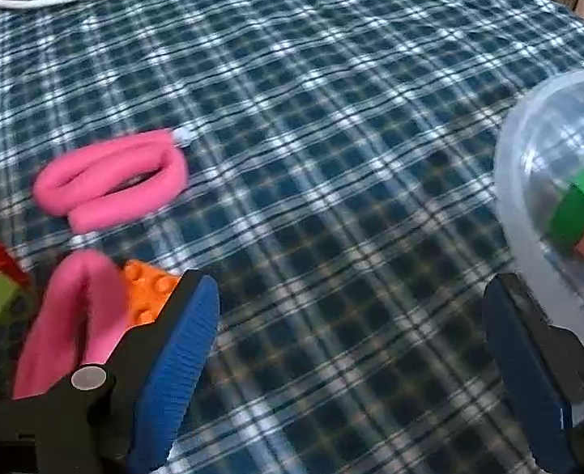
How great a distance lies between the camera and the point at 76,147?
0.875ft

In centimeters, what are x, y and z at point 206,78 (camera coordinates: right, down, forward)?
(-5.5, -9.8, 29.9)

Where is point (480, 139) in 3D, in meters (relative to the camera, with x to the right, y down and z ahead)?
(0.106, -0.053, 0.262)

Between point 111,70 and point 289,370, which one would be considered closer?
point 289,370

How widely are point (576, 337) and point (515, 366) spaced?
14 millimetres

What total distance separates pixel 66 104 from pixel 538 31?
347 mm

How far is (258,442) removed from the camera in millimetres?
178

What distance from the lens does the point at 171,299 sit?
108mm

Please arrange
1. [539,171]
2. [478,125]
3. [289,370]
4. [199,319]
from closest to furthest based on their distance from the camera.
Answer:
1. [199,319]
2. [289,370]
3. [539,171]
4. [478,125]

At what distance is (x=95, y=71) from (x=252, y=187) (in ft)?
0.51

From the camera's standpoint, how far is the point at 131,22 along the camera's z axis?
343 millimetres

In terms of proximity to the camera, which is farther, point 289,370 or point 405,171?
point 405,171

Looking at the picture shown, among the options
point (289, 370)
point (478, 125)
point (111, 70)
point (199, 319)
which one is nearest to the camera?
point (199, 319)

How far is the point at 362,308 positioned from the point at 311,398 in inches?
1.77

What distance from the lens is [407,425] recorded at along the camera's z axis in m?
0.18

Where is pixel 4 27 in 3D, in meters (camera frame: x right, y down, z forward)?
(-0.254, -0.165, 0.350)

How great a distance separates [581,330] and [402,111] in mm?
162

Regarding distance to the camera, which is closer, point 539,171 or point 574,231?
point 574,231

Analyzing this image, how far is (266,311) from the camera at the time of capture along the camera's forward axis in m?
0.21

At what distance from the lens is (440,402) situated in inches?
7.17

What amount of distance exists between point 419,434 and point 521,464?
0.138 feet

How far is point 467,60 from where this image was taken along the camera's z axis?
0.30 m

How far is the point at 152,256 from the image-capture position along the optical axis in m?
0.23
